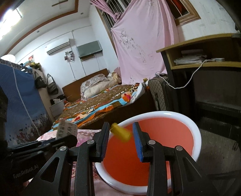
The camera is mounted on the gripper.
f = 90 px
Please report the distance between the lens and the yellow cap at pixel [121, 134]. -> The camera is 10.4 centimeters from the yellow cap at pixel [121, 134].
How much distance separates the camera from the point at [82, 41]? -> I'd estimate 224.5 centimeters.
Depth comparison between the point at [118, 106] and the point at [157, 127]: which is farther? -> I think the point at [118, 106].
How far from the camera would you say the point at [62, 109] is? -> It's about 189.0 centimeters away.
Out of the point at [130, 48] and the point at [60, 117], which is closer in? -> Should be the point at [60, 117].
